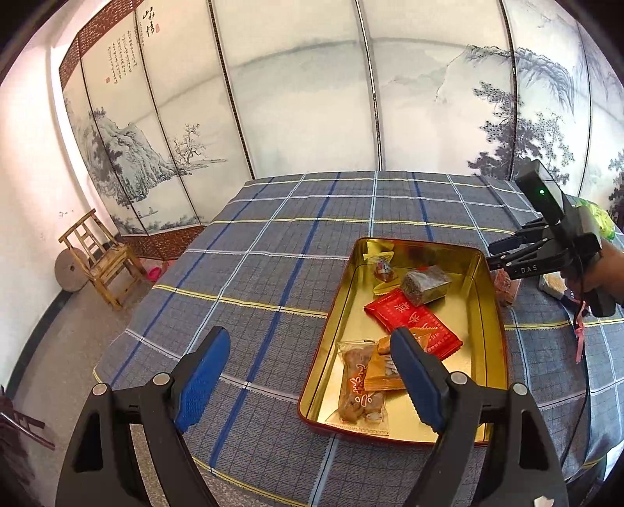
Which is nearest the camera out of the spot at (153, 107) and the spot at (296, 109)?
=> The spot at (296, 109), by the look of it.
Which one is closer up, the spot at (486, 226) or the spot at (275, 75)?
=> It looks like the spot at (486, 226) is nearer.
depth check: the spot at (358, 305) vs the spot at (206, 124), which is farther
=> It's the spot at (206, 124).
